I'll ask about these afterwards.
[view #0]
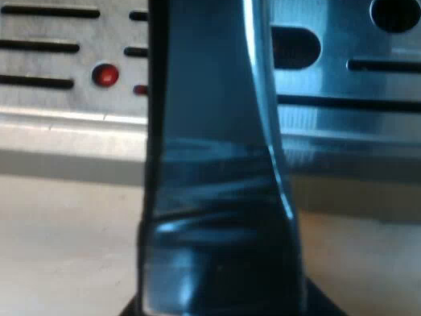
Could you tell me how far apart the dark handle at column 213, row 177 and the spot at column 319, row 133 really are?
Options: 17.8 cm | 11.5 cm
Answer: 11.5 cm
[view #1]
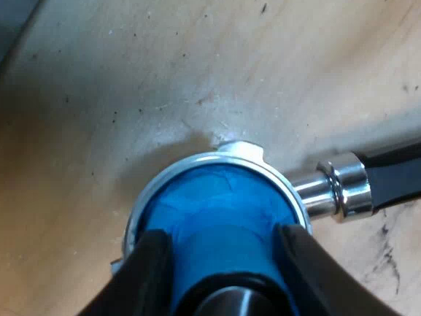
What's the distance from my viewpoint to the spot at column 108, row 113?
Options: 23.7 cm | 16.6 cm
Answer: 16.6 cm
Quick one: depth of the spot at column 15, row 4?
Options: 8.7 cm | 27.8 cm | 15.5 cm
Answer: 15.5 cm
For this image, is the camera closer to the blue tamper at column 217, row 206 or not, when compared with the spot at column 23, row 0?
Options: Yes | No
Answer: Yes
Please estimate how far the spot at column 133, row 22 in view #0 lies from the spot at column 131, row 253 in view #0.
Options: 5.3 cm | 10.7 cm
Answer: 10.7 cm
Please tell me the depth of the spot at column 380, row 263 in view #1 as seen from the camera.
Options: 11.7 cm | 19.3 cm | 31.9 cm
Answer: 19.3 cm
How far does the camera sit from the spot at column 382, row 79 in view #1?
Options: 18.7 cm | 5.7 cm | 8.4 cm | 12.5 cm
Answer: 18.7 cm
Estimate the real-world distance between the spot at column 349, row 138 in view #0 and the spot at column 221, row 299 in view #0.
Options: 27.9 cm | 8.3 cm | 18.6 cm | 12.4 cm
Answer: 12.4 cm
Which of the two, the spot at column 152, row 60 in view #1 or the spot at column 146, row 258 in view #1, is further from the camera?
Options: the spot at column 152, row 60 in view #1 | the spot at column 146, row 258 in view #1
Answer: the spot at column 152, row 60 in view #1
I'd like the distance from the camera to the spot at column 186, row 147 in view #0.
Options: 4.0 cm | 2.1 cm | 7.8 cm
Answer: 7.8 cm
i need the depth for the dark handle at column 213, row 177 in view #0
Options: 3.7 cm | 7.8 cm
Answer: 7.8 cm
